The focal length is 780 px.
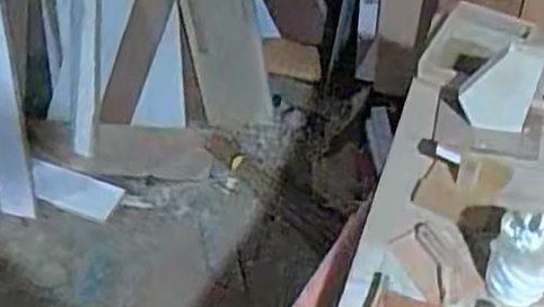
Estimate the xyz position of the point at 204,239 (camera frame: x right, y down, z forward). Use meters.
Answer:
(-0.155, 0.201, 1.816)

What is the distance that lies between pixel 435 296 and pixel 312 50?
4.207 ft

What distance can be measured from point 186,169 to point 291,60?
0.410 m

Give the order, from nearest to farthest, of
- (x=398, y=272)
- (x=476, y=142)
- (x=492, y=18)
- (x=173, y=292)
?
(x=398, y=272) → (x=476, y=142) → (x=492, y=18) → (x=173, y=292)

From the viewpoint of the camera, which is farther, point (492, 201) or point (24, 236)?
point (24, 236)

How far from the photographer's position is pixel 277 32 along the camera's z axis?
2.077 m

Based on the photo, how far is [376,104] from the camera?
1856mm

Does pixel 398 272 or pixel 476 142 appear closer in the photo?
pixel 398 272

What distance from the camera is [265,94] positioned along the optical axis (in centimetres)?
210.9

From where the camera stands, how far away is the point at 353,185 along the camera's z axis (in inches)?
72.69

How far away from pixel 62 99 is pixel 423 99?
49.48 inches

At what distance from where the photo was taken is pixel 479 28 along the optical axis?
107.9 cm

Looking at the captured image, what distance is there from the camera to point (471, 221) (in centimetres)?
88.2

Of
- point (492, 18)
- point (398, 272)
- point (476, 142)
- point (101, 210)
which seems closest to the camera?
point (398, 272)

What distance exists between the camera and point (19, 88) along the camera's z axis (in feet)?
6.615

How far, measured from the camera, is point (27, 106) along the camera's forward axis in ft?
6.575

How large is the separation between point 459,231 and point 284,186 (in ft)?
3.279

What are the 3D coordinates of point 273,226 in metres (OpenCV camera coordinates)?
(0.004, 0.169, 1.809)

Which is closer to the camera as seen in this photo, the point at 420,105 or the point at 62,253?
the point at 420,105

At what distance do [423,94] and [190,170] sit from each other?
39.30 inches

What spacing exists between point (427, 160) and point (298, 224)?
34.26 inches

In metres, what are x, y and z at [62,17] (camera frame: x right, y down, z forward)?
(-0.540, -0.350, 2.076)

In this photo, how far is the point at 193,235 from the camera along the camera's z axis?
72.06 inches
